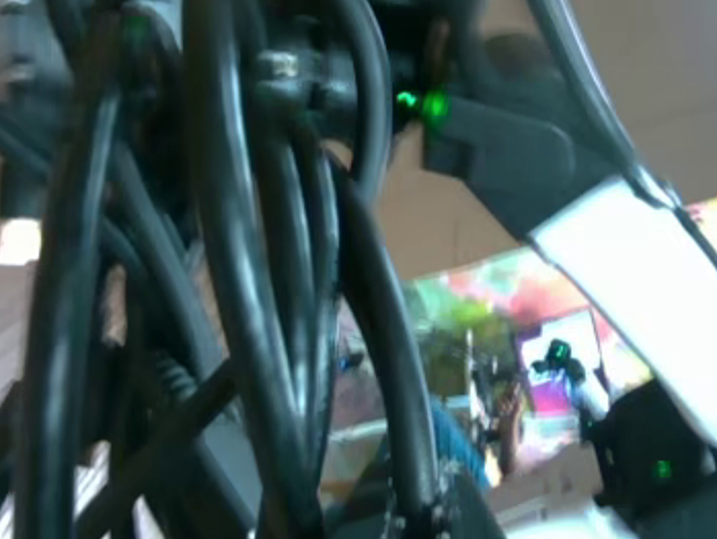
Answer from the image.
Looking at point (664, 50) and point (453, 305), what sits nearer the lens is point (664, 50).
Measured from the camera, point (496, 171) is 246 millimeters away.
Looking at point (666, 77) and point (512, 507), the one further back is point (666, 77).
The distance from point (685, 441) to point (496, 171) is 216 millimeters.
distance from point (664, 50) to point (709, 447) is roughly 588 millimeters
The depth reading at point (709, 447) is 340 millimeters.
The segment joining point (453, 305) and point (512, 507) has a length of 2454 millimeters.
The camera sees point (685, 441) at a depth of 356 millimeters.
